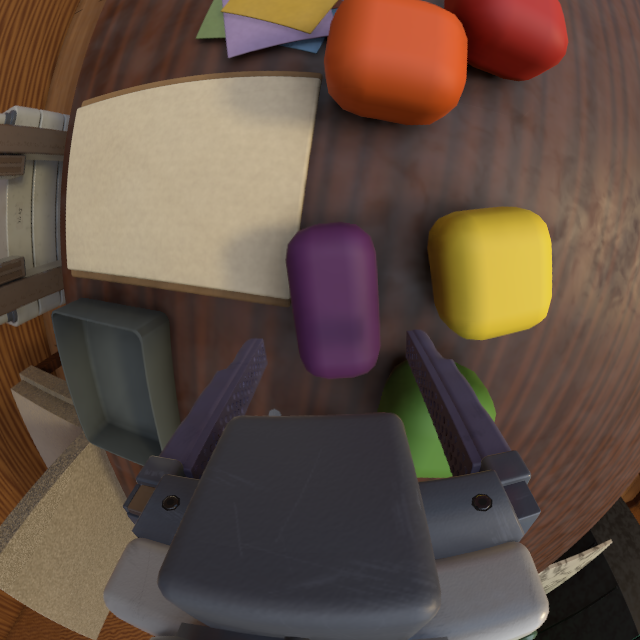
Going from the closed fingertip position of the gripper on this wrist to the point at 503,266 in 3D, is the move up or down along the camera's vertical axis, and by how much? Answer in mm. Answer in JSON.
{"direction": "up", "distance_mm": 48}

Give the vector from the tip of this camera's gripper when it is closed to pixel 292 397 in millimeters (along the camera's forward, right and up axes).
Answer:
(111, -35, -59)

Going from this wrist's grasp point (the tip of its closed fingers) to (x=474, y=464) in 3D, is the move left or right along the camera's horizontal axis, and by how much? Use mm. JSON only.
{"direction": "right", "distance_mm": 34}

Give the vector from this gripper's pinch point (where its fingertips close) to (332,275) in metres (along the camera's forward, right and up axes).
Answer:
(0.007, -0.001, 0.042)

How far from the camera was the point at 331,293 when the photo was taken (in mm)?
178

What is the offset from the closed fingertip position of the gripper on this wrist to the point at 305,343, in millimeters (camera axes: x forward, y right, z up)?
(28, -18, 0)

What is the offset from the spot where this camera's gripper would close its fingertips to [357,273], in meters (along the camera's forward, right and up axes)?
(0.007, 0.014, 0.044)

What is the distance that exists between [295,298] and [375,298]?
2.02 inches

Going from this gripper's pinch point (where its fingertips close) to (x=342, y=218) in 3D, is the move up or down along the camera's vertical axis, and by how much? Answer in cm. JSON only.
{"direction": "up", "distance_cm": 9.4}

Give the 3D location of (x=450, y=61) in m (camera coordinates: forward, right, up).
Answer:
(0.108, 0.072, 0.143)

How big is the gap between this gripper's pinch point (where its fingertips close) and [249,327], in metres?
0.113

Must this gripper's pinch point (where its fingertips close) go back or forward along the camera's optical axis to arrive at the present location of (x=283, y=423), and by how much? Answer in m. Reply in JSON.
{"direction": "back", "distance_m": 0.120}

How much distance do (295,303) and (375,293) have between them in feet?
0.170

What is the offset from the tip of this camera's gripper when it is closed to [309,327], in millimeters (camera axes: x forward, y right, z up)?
(22, -15, 11)

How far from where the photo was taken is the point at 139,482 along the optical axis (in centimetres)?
6.6

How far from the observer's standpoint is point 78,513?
0.457m

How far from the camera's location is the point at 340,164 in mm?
204

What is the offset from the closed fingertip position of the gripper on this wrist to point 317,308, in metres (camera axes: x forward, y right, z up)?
(0.015, -0.010, 0.023)

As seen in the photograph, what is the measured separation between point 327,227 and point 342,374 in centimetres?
9.8

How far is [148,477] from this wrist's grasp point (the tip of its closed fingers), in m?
0.120
